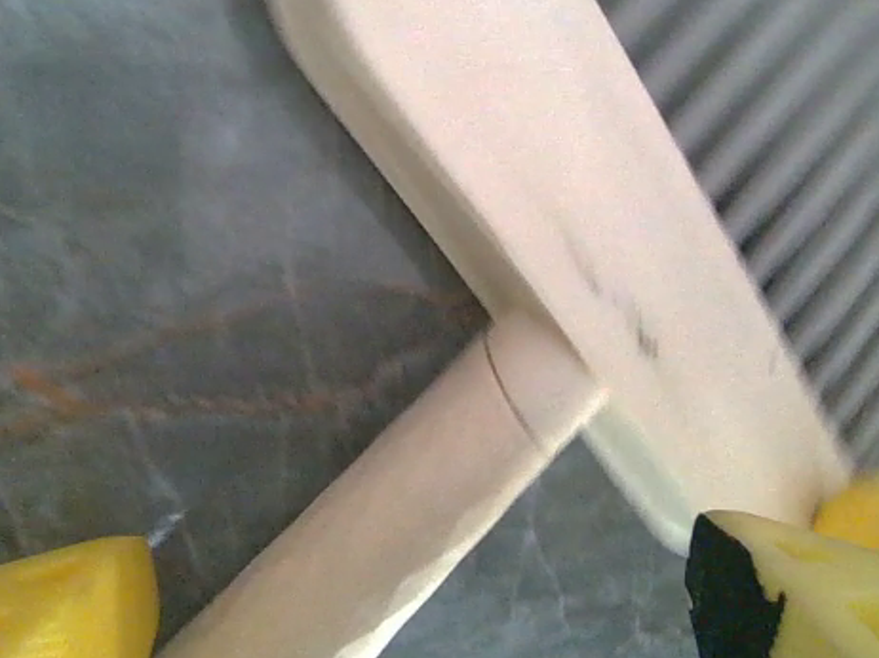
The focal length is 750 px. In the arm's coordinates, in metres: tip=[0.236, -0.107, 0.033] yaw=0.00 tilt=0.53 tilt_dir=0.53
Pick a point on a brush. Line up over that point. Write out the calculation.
Brush: at (533, 198)
Where the gripper would land: (398, 529)
Offset right in the image: about 0.021 m
Offset up in the image: about 0.043 m
Image right, in the arm's axes = (cos(yaw), sin(yaw)) = (cos(0.00), sin(0.00)) = (1.000, 0.000)
Image up, in the arm's axes = (-sin(yaw), cos(yaw)) = (0.000, 1.000)
Move = offset right * image right + offset up * image up = 0.021 * (1.000, 0.000) + 0.043 * (0.000, 1.000) = (0.021, 0.043) m
Goal = tip + move = (0.236, -0.107) + (0.021, 0.043) = (0.257, -0.064) m
Length of the move = sqrt(0.021^2 + 0.043^2) = 0.048 m
Lined up to begin with (within 0.02 m)? 0.048 >= 0.02, so no
